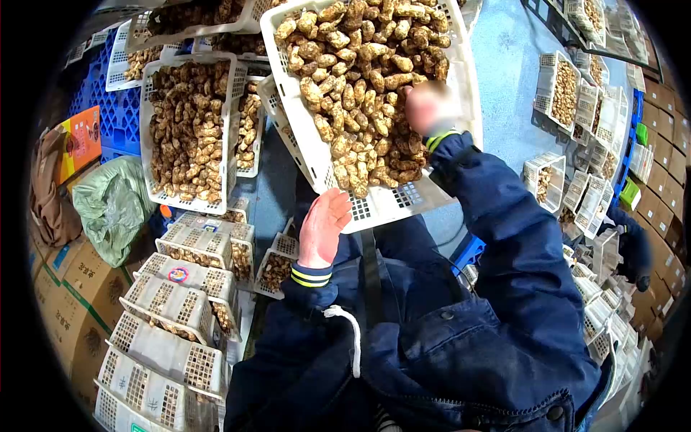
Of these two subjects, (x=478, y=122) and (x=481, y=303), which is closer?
(x=481, y=303)

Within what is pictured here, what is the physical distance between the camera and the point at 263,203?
1.096 metres

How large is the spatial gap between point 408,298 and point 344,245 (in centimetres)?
27.0

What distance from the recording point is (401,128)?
491 millimetres

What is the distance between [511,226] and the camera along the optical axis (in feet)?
0.873

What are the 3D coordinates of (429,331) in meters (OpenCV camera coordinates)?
(0.072, 0.123, 0.206)

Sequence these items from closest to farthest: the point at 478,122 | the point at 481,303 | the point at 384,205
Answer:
the point at 481,303
the point at 478,122
the point at 384,205

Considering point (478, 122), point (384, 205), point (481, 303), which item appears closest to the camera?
point (481, 303)

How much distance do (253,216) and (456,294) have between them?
1.093m

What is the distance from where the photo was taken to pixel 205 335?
469mm

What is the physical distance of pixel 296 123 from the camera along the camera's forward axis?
36.7 centimetres

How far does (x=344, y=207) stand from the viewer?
1.347ft

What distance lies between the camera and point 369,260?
474 millimetres

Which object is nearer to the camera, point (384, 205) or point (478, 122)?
point (478, 122)

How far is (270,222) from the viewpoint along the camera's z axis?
1159 millimetres

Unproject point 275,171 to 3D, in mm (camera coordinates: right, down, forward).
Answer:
(-432, -224, 1029)

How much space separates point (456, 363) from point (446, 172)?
1.000 ft

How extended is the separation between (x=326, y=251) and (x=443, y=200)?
0.282 m

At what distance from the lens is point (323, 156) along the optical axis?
46.5 centimetres

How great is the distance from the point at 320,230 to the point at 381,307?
7.05 inches

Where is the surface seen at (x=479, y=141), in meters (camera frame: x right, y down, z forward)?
(0.241, -0.153, 0.392)

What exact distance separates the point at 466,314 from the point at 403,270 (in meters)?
0.256
